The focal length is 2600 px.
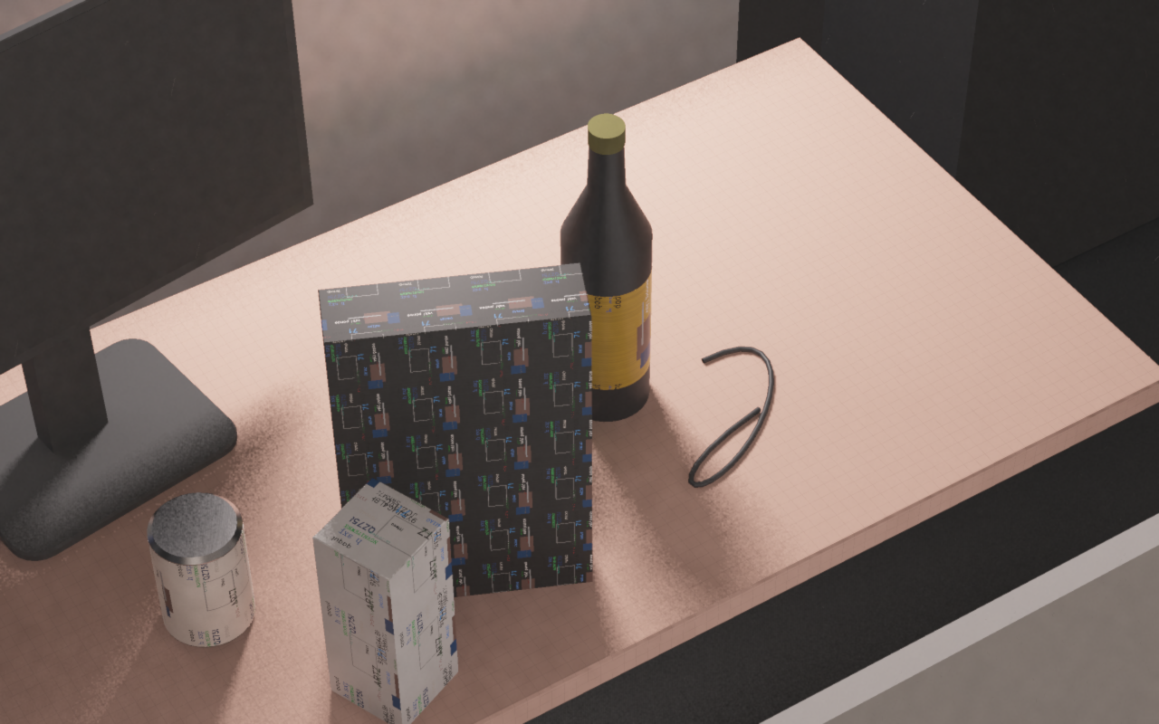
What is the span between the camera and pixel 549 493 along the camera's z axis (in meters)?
2.025

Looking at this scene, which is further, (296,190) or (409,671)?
(296,190)

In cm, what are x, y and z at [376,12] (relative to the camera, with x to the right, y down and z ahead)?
(-19.1, -32.8, 243.5)

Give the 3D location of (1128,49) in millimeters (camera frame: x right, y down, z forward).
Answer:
(692, -394, 3274)

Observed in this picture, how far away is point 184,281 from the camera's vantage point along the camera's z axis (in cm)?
251.8

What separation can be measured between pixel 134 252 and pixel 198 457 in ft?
0.632

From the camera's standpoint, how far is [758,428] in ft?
7.290

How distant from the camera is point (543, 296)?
1.906 m

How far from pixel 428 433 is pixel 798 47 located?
0.803 meters

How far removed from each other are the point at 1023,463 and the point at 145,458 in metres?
0.747

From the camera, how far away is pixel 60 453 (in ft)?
7.214

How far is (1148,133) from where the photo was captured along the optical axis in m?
3.419

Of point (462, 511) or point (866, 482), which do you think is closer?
point (462, 511)

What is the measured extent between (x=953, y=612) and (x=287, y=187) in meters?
1.214

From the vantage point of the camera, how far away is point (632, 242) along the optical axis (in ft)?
6.894

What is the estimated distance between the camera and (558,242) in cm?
239.3

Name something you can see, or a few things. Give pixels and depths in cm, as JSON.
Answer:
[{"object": "box", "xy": [387, 603], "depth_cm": 189.7}, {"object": "bottle", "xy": [613, 273], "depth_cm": 210.9}]

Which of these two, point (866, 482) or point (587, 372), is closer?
point (587, 372)
